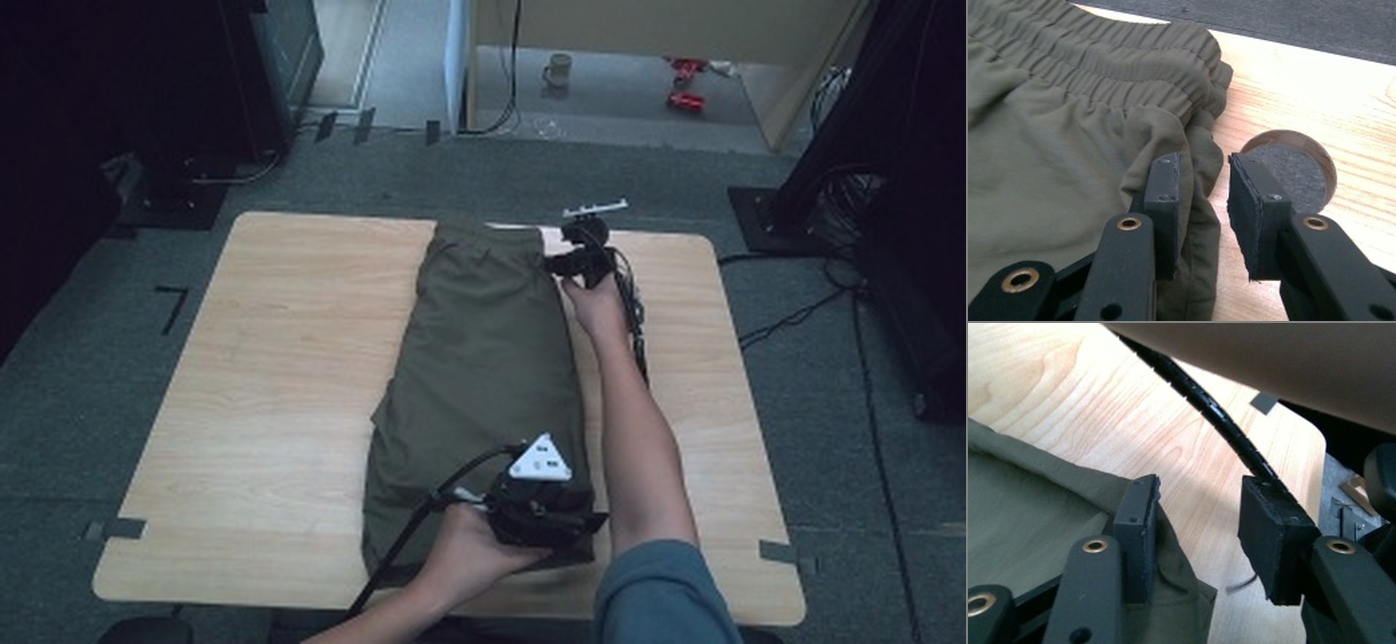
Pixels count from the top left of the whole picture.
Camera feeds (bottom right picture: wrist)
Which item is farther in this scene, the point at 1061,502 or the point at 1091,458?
the point at 1091,458

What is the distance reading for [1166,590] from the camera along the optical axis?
153 millimetres

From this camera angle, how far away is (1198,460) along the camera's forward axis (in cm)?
22.8

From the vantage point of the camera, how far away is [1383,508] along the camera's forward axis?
204mm

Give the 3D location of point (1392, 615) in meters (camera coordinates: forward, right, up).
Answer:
(0.055, 0.039, -0.025)

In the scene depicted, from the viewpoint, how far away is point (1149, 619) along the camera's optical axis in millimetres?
137

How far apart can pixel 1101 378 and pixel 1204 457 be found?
0.109 m

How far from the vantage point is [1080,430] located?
0.659 ft

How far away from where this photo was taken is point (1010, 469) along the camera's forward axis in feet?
0.532

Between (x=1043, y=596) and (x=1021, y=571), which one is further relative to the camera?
(x=1021, y=571)

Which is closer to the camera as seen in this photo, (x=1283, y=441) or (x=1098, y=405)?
(x=1098, y=405)

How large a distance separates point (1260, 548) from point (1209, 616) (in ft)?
0.276

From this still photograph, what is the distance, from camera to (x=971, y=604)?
5.7 centimetres

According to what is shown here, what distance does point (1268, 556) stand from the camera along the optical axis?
8.7 centimetres

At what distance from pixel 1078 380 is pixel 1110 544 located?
19.3 centimetres

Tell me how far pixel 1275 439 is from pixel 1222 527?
126 millimetres

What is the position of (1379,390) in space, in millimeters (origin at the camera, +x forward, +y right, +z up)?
(85, 57, 27)
